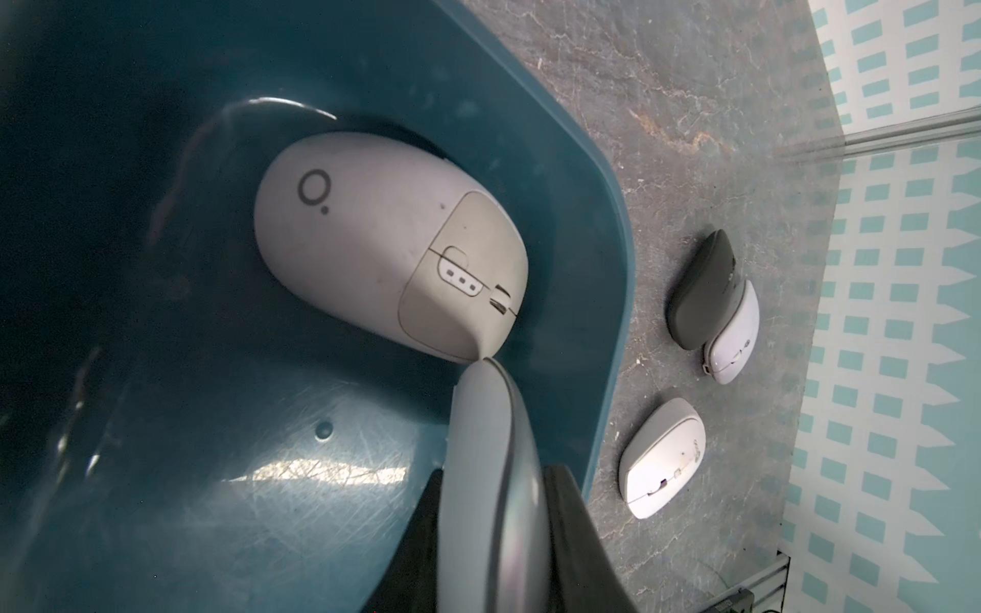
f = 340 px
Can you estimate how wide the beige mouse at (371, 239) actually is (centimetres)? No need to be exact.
About 6 cm

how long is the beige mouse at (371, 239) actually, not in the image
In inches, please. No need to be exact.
About 4 in

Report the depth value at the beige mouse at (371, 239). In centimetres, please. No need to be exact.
About 10 cm

